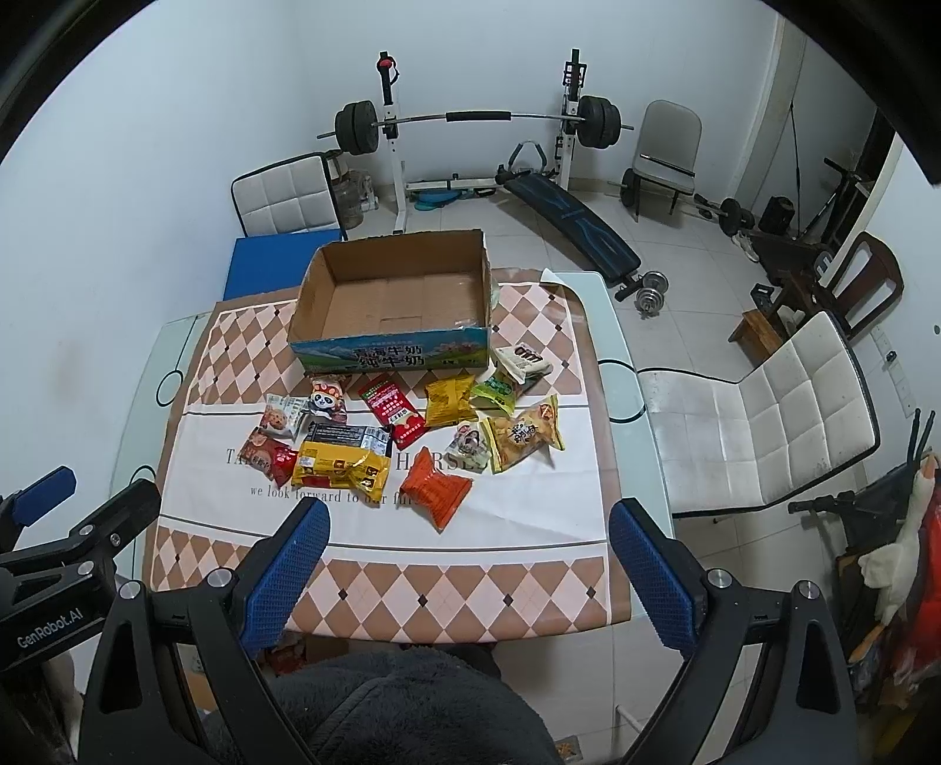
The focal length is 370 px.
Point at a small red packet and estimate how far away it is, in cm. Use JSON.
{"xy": [380, 394], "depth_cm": 60.9}
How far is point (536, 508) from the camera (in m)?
0.509
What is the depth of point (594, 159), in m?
1.947
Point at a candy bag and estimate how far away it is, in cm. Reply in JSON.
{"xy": [436, 489], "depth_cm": 51.4}
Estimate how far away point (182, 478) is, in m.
0.537
